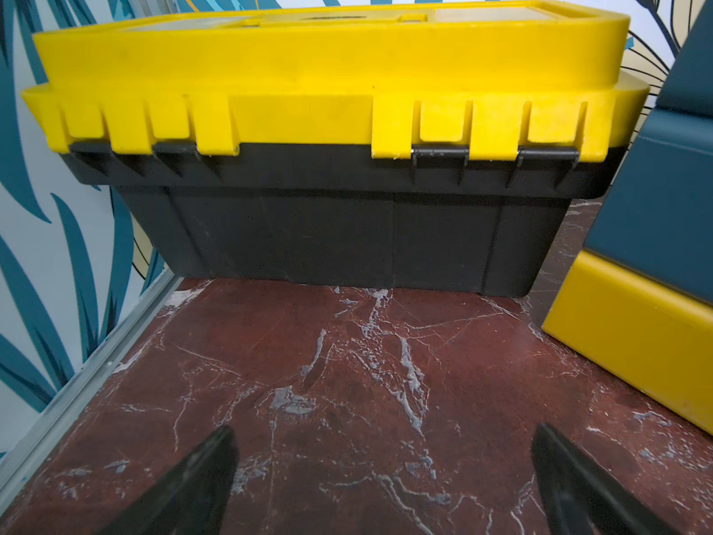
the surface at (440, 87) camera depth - 15 cm.
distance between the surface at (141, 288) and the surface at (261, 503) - 29 cm.
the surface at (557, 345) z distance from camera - 21 cm.
